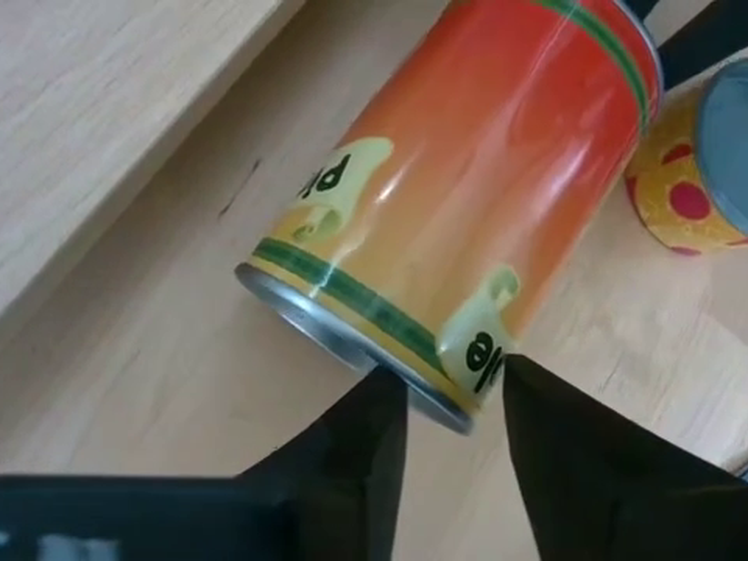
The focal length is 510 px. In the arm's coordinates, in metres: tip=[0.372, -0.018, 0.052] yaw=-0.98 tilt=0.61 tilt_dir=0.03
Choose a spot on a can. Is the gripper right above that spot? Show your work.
Can: pixel (407, 262)
Spot straight below the gripper: (453, 374)
Gap right in the image ≈ -0.016 m
Gap up in the image ≈ 0.021 m
Image right, in the arm's axes = (cos(yaw), sin(yaw)) = (cos(-0.98), sin(-0.98)) = (0.557, -0.830)
Image up, in the arm's axes = (-sin(yaw), cos(yaw)) = (0.830, 0.557)
Move = gap right × image right + gap up × image up = -0.016 × (0.557, -0.830) + 0.021 × (0.830, 0.557) = (0.009, 0.025) m
Goal = tip + move = (0.372, -0.018) + (0.009, 0.025) = (0.381, 0.007) m
Distance to move = √(0.009² + 0.025²) = 0.027 m
Lined up (within 0.02 m)? 0.027 ≥ 0.02, so no
